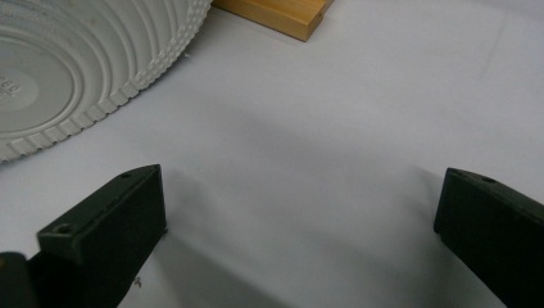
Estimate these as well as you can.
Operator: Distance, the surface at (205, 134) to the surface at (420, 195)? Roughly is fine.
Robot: 3 inches
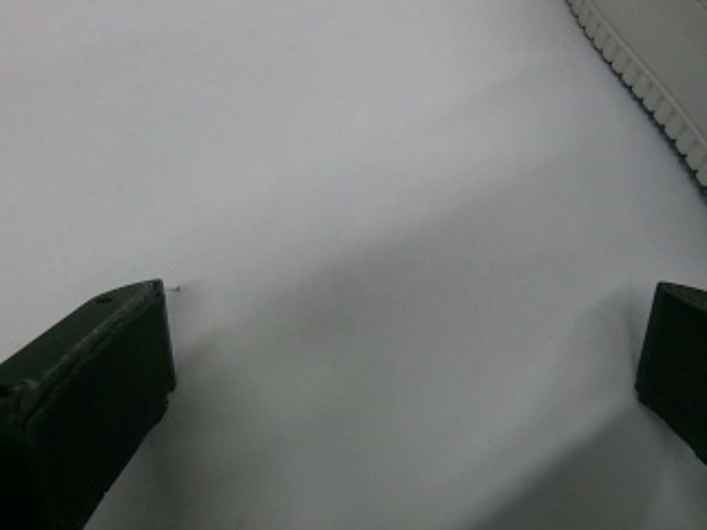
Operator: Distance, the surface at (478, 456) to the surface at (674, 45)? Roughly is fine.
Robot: 4 inches
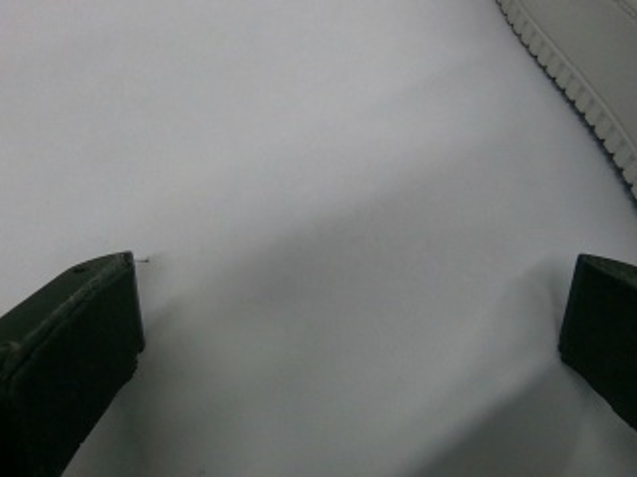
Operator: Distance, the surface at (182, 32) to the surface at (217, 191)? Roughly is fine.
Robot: 3 inches
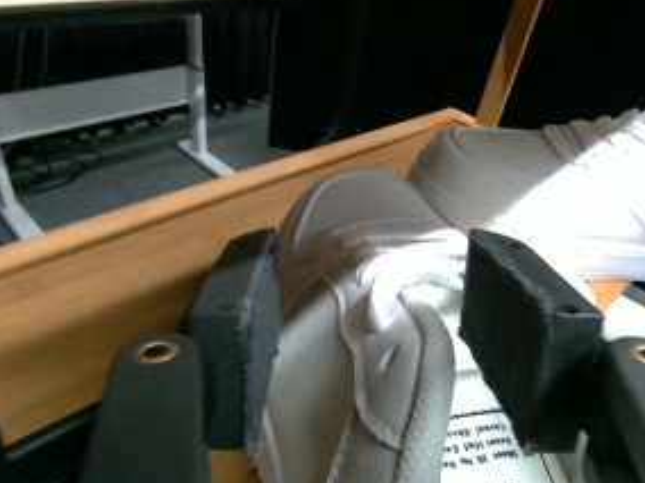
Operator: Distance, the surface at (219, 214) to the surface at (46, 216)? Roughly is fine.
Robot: 70 inches
